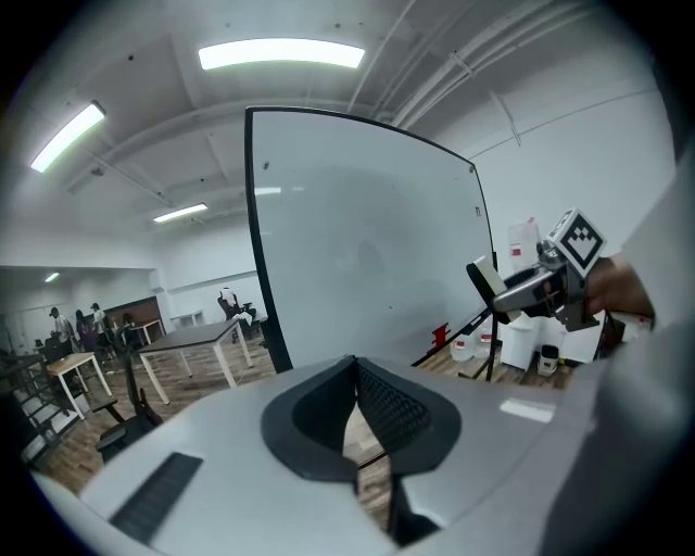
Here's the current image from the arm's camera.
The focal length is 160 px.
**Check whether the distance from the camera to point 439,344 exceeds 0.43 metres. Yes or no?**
yes

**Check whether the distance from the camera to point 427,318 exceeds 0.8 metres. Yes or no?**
no

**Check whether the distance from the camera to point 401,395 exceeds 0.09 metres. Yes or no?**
no

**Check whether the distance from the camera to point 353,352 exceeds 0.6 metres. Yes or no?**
no

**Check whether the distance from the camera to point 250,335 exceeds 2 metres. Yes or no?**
yes

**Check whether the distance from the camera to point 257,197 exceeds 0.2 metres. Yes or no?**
yes

